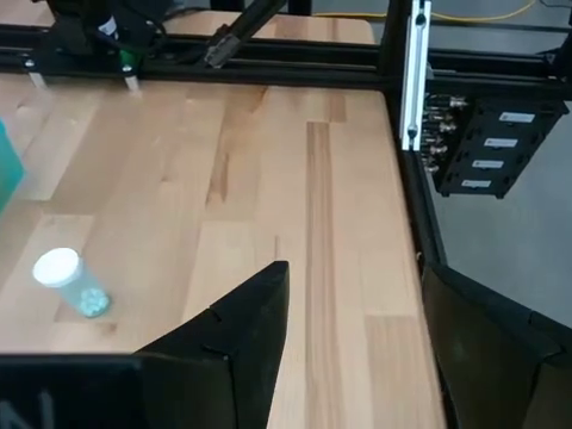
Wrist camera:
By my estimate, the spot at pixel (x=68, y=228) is 0.356 metres from the camera.
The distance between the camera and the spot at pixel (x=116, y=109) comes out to 0.458 metres.
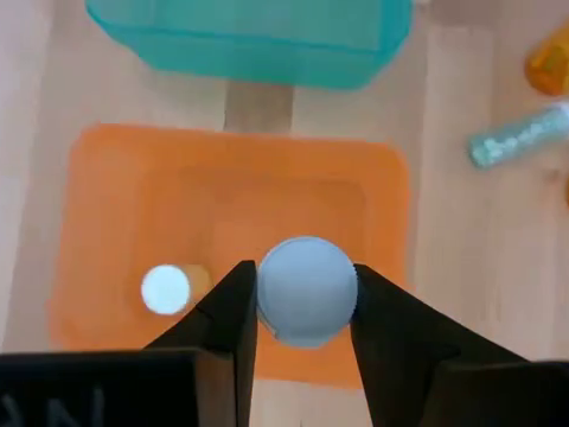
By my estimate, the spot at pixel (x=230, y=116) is 0.279 metres from the camera.
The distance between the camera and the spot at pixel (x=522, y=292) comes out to 0.260 metres.
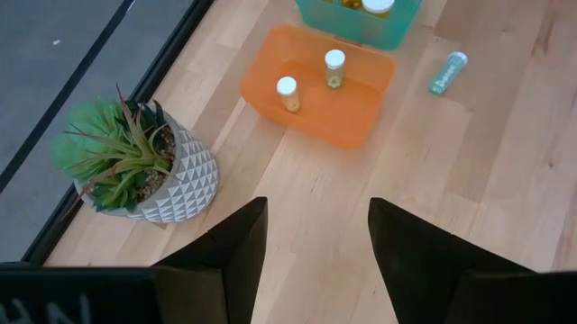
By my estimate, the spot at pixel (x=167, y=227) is 0.425 metres from the camera.
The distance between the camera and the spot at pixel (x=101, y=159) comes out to 0.292 metres.
